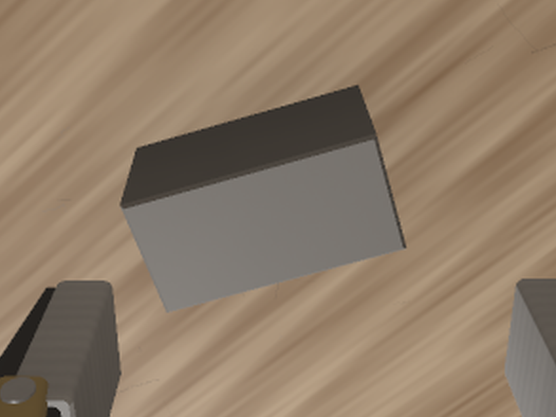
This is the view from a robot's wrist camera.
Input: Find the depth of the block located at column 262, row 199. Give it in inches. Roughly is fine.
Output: 7
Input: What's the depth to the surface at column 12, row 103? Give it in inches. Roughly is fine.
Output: 8
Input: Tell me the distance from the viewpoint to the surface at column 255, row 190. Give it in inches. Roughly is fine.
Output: 7
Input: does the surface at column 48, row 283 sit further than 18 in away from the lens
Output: no
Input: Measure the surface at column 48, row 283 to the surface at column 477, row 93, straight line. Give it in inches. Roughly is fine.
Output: 5
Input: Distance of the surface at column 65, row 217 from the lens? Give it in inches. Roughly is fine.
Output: 8
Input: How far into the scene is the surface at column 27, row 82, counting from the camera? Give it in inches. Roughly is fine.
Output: 8
